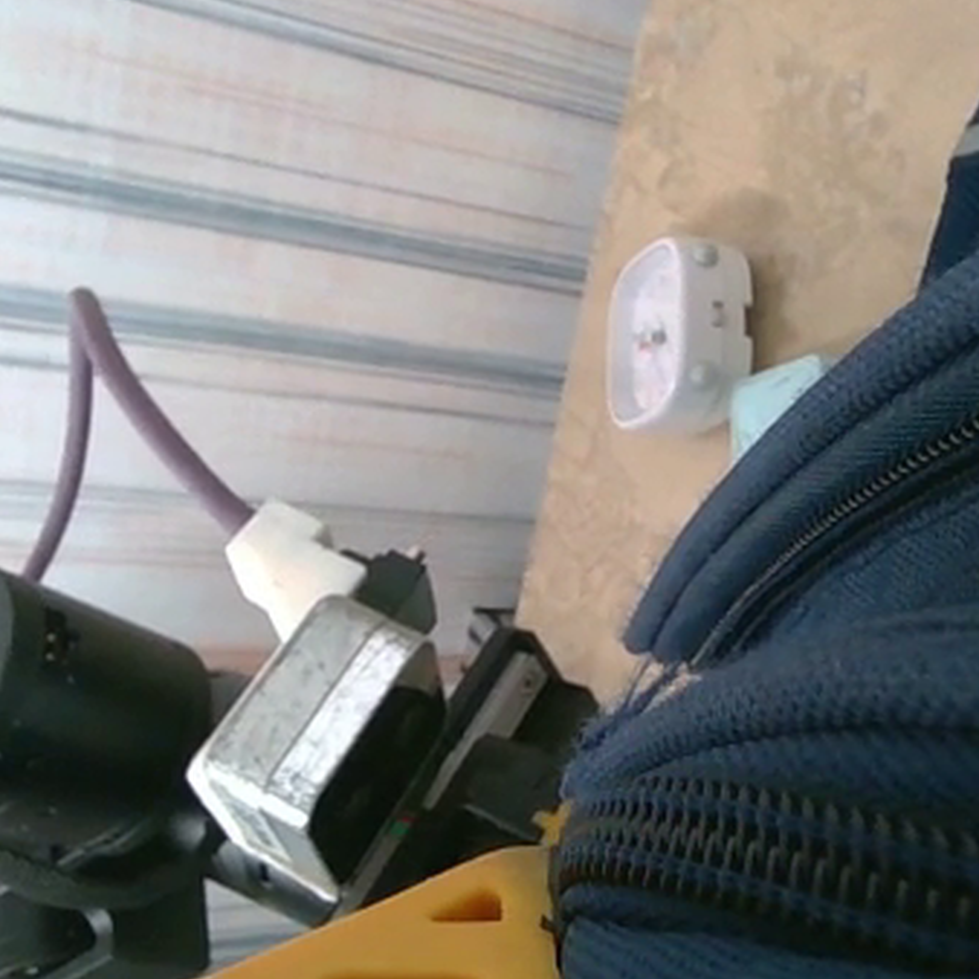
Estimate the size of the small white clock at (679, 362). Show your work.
True size ≈ 9.2 cm
Endpoints: (679, 238), (679, 433)
Size in pixels = 433 - 238 = 195 px
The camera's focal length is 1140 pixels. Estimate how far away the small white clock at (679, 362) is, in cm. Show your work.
Distance = focal length · true size / size in pixels = 1140 · 9.2 / 195 = 53.8 cm
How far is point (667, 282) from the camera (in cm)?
54.8
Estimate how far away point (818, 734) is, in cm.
6.8
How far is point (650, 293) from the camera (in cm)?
56.6
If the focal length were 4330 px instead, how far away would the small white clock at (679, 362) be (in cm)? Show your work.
Distance = focal length · true size / size in pixels = 4330 · 9.2 / 195 = 204.3 cm
